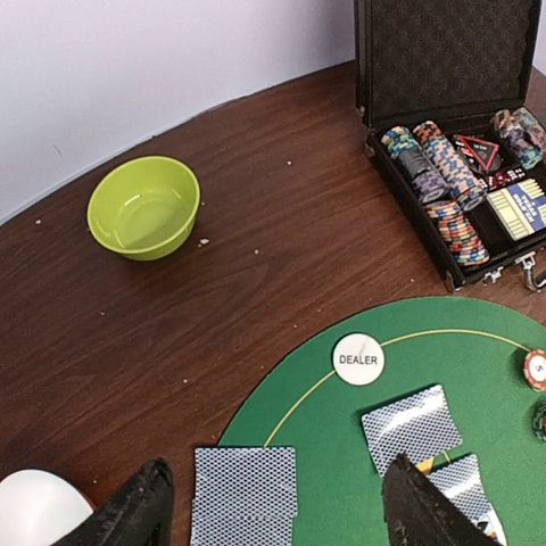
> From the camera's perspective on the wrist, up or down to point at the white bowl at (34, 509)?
Down.
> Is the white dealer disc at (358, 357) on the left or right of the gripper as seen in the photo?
Right.
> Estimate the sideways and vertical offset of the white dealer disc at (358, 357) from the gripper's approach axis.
0.071 m to the right / 0.114 m down.
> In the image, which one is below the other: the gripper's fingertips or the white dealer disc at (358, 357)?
The gripper's fingertips.
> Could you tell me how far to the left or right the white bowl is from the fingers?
0.217 m to the left.
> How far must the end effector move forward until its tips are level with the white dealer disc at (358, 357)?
Around 0.215 m.
